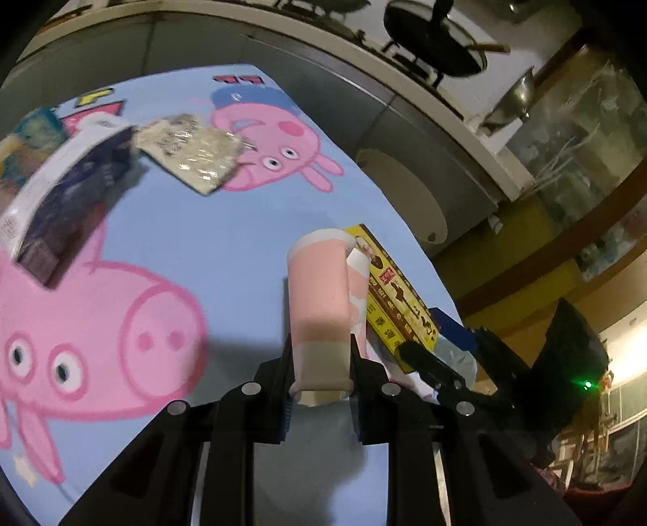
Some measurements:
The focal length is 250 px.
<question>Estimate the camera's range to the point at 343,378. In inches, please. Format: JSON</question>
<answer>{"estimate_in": 3.2}</answer>
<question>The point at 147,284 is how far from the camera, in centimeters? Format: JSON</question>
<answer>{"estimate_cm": 12.7}</answer>
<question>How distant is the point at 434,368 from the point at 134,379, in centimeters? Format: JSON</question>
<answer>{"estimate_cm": 18.7}</answer>
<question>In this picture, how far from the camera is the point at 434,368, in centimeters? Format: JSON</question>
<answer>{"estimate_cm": 14.6}</answer>
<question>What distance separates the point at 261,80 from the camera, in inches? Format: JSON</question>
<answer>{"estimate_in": 11.1}</answer>
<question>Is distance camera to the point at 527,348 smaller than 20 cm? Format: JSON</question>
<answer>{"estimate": false}</answer>
